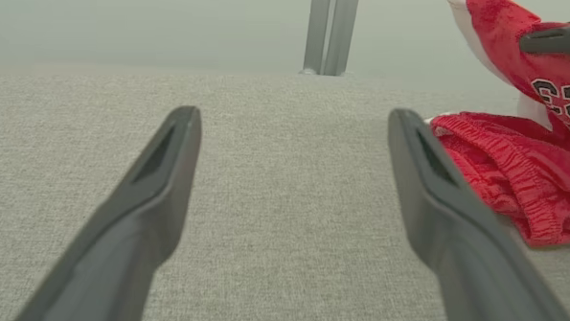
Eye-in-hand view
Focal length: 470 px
Question: Which of the two, point 96,108 or point 451,269, is further from the camera?
Answer: point 96,108

Question: what is distance of point 387,294 to the camera
No need to be exact.
Answer: 27 cm

Question: Looking at this photo, is point 382,6 or point 374,133 farther from where the picture was taken?
Answer: point 382,6

Question: Point 143,196 — depth? No need to be exact.
Answer: 8 cm

Question: Find the depth of point 348,163. No need to be exact.
Answer: 36 cm

Question: what is distance between point 382,6 and point 387,294
No need to be exact.
Answer: 62 cm

Question: How far would I have to move to get from point 96,108 to point 143,196 in a straight line? No need to be exact.
Answer: 35 cm

Question: What's the spatial distance between point 374,133 and point 348,163? No need to be exact.
Answer: 6 cm

